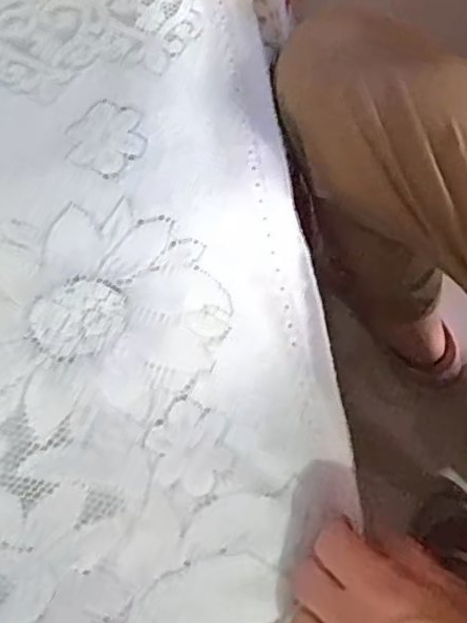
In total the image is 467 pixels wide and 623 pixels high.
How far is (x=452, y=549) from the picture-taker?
2.342 ft

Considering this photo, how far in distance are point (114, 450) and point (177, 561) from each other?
0.229ft

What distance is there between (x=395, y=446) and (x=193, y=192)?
0.933 meters

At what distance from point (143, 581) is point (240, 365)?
0.407ft

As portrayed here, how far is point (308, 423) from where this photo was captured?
42.8cm

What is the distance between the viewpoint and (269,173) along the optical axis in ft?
1.439

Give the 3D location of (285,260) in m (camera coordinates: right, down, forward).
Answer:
(0.037, -0.037, 0.432)

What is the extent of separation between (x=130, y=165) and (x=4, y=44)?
5.45 inches

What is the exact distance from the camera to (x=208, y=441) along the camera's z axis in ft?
1.346

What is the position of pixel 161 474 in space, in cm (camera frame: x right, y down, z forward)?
(-3.8, 8.8, 40.6)

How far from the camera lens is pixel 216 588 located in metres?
0.402

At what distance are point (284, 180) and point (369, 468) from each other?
0.889 m

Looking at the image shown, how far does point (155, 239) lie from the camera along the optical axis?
421mm

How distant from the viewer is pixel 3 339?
41.4 centimetres

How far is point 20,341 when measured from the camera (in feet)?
1.361

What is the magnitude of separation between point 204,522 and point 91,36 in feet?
1.087

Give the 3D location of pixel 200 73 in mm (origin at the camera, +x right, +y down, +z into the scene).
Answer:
(-24, -172, 435)

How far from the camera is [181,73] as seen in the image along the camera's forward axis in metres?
0.434
